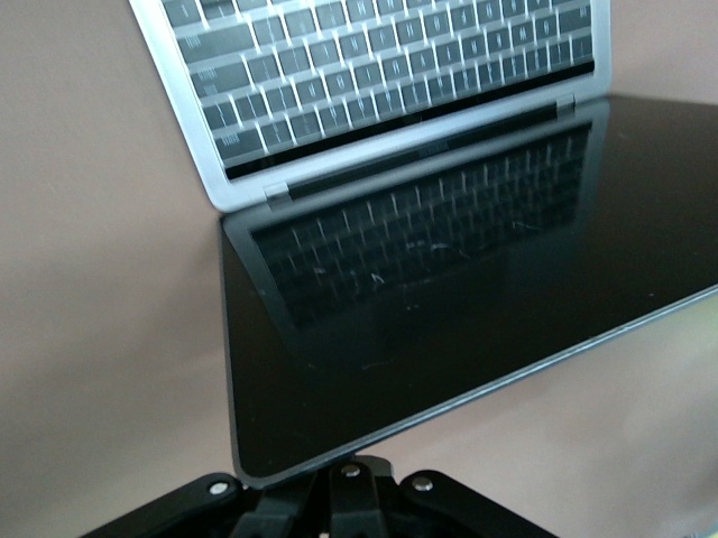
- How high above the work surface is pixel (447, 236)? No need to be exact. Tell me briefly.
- Its height is 12 cm.
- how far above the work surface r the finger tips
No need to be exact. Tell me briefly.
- I'd estimate 16 cm.
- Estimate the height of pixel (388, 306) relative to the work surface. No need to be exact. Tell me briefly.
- Its height is 15 cm.
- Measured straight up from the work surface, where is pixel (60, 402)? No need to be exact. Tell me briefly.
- It's 0 cm up.
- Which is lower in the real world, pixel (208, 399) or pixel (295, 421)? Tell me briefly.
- It's pixel (208, 399).
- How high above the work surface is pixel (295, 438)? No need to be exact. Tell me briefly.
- It's 20 cm up.
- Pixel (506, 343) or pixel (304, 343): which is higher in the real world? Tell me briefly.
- It's pixel (506, 343).
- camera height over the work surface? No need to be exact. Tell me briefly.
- The camera is at 29 cm.
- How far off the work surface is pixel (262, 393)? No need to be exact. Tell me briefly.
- It's 18 cm up.
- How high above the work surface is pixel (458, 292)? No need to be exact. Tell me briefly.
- Its height is 16 cm.
